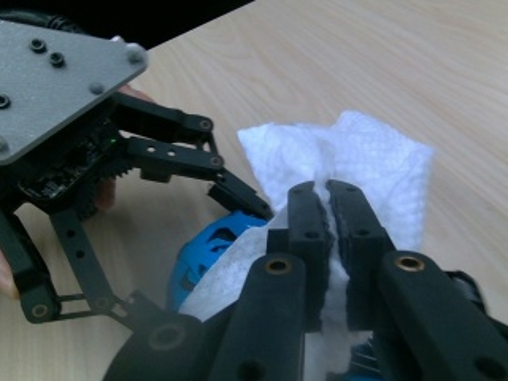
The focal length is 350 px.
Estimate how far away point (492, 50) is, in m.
0.265
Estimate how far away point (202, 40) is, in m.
0.381
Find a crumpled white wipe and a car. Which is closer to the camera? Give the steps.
Crumpled white wipe: pixel (369, 167), depth ~ 10.9 cm
Car: pixel (210, 245), depth ~ 18.6 cm
Compare the depths: 10.9 < 18.6
Closer to the camera: crumpled white wipe
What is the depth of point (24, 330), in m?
0.201
